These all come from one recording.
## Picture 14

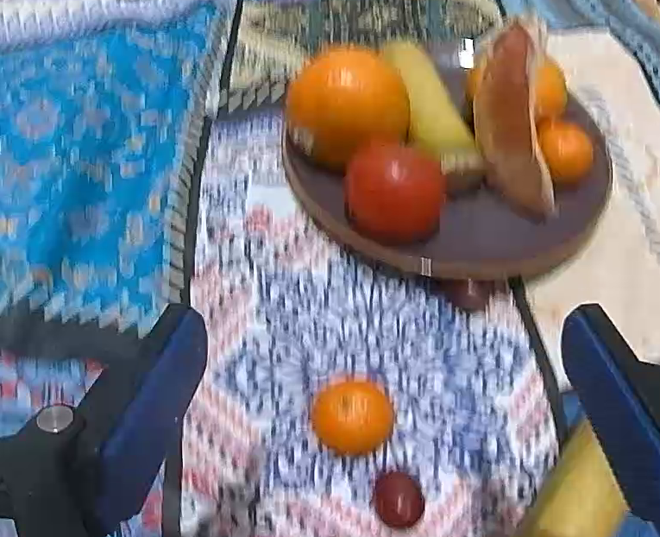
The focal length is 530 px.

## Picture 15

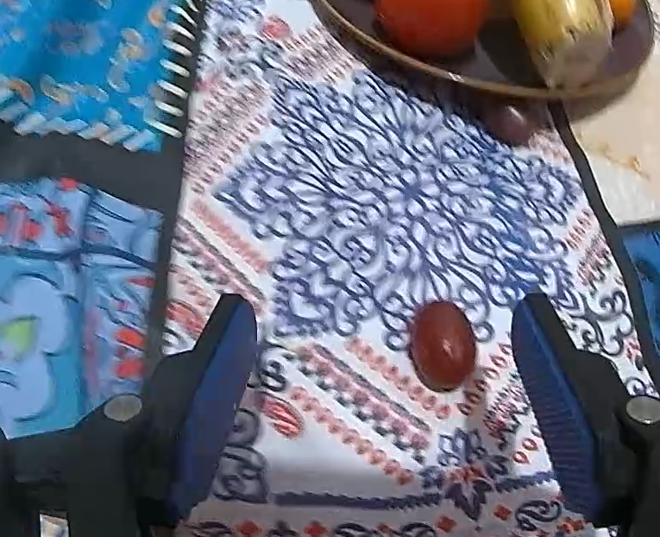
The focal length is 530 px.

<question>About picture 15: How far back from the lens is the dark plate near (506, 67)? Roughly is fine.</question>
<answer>About 22 cm.</answer>
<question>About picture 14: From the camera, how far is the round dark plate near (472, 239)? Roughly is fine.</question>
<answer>Its depth is about 27 cm.</answer>
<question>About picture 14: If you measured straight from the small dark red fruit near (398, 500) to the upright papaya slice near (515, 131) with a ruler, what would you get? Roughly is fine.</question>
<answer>It's about 18 cm.</answer>
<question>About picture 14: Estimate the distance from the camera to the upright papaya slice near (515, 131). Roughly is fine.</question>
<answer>Maybe 25 cm.</answer>
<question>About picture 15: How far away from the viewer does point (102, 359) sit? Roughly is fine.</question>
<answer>About 15 cm.</answer>
